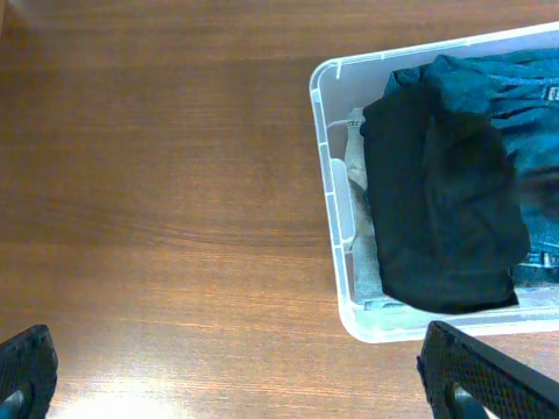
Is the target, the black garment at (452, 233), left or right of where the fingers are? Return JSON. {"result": "right"}
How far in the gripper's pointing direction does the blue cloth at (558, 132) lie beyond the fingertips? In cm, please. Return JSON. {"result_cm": 30.4}
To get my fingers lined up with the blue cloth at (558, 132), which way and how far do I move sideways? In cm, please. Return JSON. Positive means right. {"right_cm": 31.8}
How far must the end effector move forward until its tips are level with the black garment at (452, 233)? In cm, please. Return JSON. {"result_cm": 23.9}
